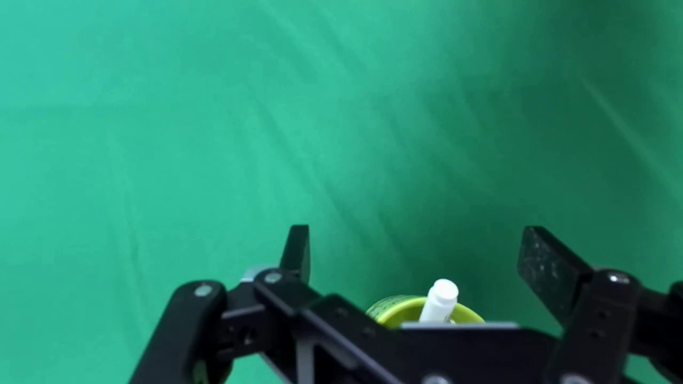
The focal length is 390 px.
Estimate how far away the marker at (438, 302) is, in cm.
19.5
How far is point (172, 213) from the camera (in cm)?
32.7
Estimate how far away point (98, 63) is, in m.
0.35
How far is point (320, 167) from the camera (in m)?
0.34
